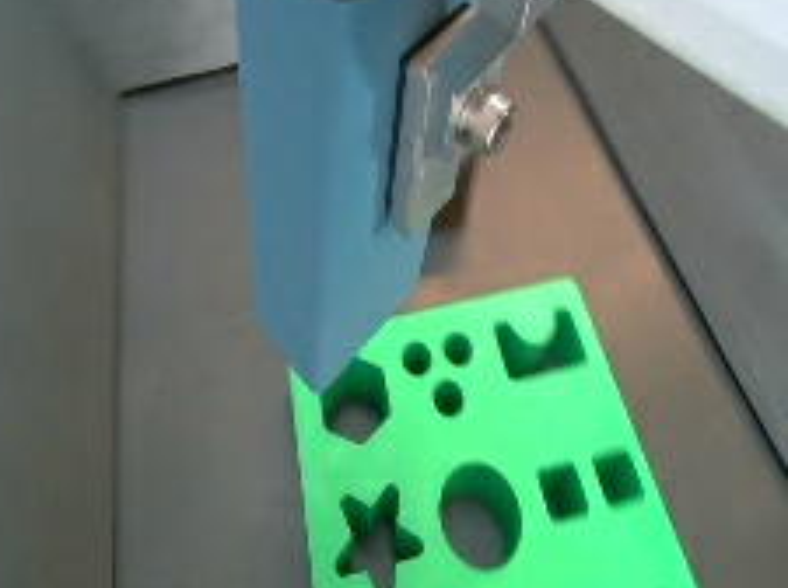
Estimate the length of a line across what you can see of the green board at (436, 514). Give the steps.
Actual span: about 22.6 cm
Edge pixels: (310, 528), (655, 490)
Span in the image = sqrt((655 - 310)^2 + (528 - 490)^2) = 347 px
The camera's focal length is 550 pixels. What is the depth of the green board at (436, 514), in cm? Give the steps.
Depth = focal length * actual span / span in the image = 550 * 22.6 / 347 = 35.8 cm
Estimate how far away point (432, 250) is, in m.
0.51
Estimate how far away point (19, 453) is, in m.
0.37
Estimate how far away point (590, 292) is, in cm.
48.2
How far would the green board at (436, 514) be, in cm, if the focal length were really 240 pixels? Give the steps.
Depth = focal length * actual span / span in the image = 240 * 22.6 / 347 = 15.6 cm
